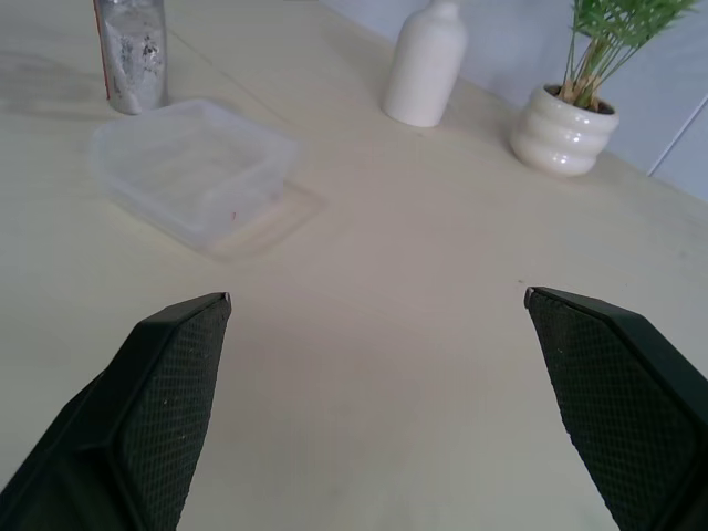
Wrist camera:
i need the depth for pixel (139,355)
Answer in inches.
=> The distance from the camera to pixel (139,355) is 2.6 in.
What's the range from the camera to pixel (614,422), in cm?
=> From where the picture was taken, pixel (614,422) is about 7.0 cm away.
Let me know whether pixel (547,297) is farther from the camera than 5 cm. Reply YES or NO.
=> YES
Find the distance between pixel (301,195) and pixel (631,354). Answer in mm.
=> A string stretched from pixel (301,195) to pixel (631,354) would measure 318 mm.
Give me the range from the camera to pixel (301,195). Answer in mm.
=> Pixel (301,195) is at a depth of 366 mm.
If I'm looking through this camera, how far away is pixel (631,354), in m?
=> Along the camera's viewing axis, pixel (631,354) is 0.067 m out.
